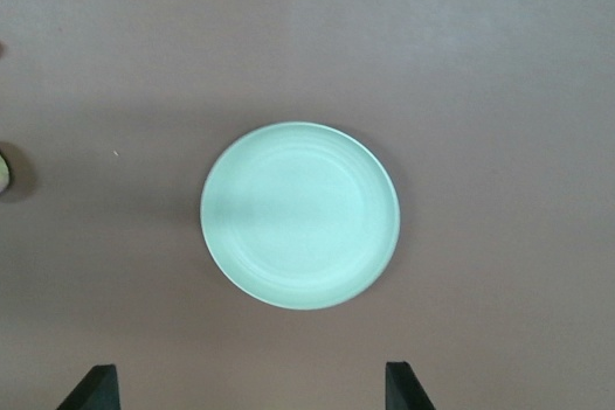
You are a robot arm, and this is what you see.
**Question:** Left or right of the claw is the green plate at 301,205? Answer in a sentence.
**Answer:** In the photo, the green plate at 301,205 is found to the right of the gripper.

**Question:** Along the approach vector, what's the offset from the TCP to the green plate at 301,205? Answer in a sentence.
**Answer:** Looking down the gripper's axis, the fingertips are behind the green plate at 301,205 by 374 mm.

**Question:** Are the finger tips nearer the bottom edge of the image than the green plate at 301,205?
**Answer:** Yes.

